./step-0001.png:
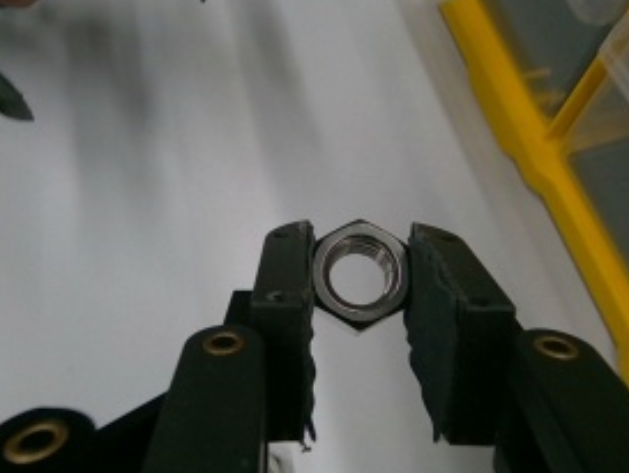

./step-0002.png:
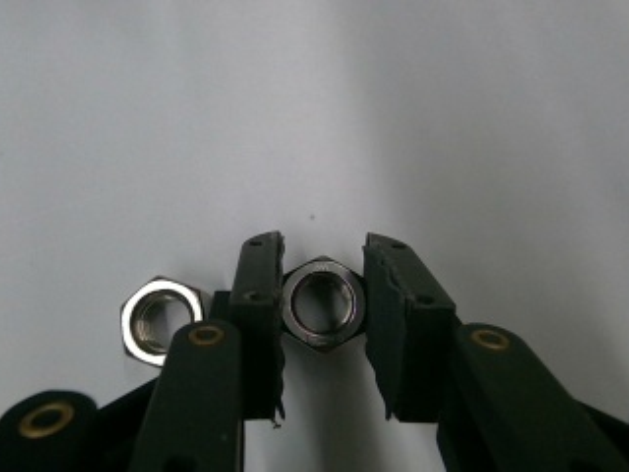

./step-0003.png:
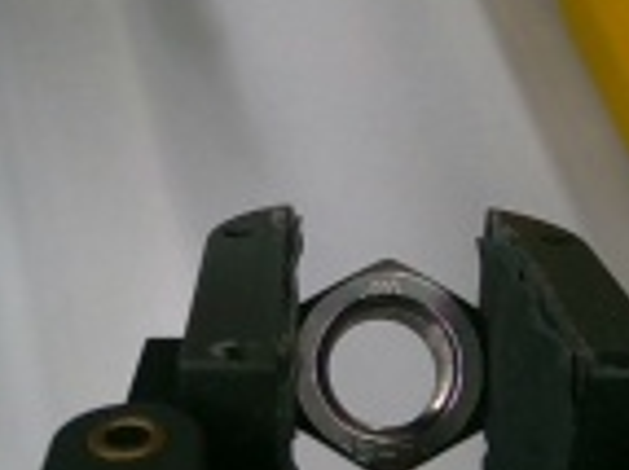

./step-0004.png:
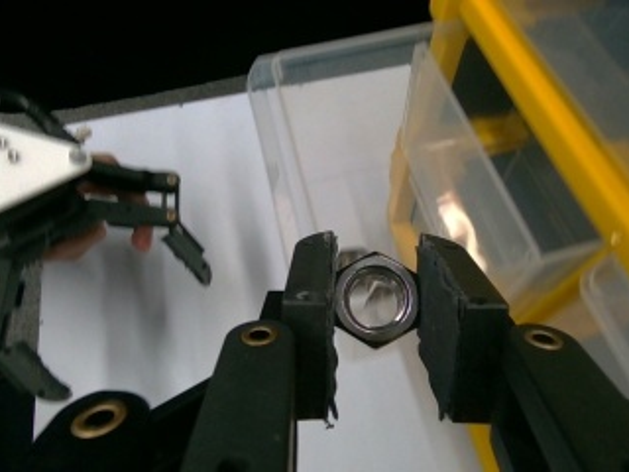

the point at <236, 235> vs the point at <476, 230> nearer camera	the point at <476, 230>
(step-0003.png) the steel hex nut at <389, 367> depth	0.255 m
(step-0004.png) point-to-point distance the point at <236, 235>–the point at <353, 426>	0.178 m
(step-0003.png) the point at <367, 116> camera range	0.283 m
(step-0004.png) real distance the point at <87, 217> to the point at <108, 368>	0.136 m
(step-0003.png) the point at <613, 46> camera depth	0.262 m
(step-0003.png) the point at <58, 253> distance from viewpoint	0.270 m
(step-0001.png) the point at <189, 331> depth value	0.235 m
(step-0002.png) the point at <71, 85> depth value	0.131 m
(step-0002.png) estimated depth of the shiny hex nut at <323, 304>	0.091 m
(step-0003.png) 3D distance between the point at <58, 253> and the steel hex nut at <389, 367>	0.098 m
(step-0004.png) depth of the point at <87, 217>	0.237 m
